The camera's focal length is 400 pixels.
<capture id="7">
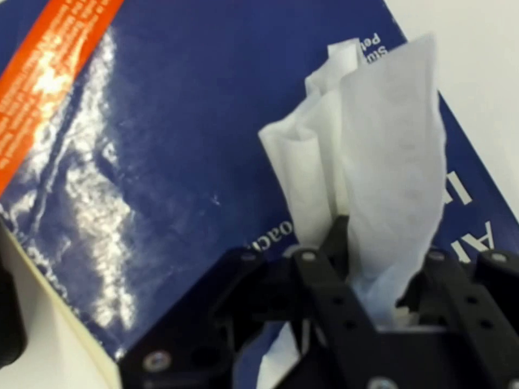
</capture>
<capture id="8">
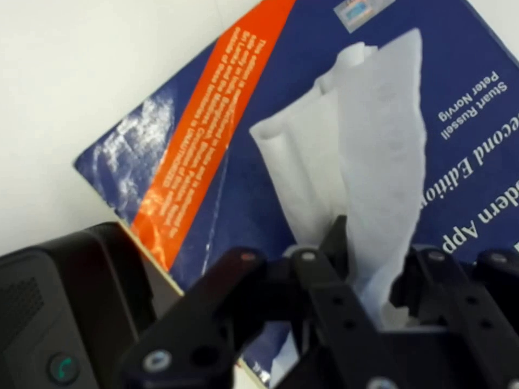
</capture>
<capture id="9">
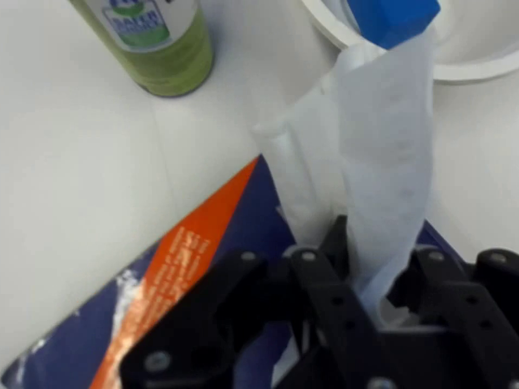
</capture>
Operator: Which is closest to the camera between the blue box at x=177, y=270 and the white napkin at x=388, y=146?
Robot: The white napkin is nearer the lens.
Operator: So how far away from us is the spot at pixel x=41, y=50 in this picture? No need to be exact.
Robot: 241 millimetres from the camera.
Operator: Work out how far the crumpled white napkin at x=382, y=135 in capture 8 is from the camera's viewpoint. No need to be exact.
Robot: Looks like 133 millimetres.
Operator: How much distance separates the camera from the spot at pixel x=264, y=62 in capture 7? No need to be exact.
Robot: It's about 164 millimetres away.
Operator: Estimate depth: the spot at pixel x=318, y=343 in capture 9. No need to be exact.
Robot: Maybe 87 millimetres.
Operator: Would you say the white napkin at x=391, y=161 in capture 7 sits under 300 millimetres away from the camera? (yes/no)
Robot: yes
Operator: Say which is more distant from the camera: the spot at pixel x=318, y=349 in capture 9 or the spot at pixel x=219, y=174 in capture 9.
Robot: The spot at pixel x=219, y=174 in capture 9 is further.
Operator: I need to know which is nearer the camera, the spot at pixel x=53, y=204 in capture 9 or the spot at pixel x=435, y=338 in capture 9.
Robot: The spot at pixel x=435, y=338 in capture 9 is nearer.
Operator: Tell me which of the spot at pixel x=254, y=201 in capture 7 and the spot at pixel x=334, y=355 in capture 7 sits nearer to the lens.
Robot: I'd say the spot at pixel x=334, y=355 in capture 7.
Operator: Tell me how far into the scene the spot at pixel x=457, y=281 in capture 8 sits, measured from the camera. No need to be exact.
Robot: Close to 106 millimetres.
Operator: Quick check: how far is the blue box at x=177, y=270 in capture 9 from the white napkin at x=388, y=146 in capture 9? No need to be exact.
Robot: Roughly 105 millimetres.
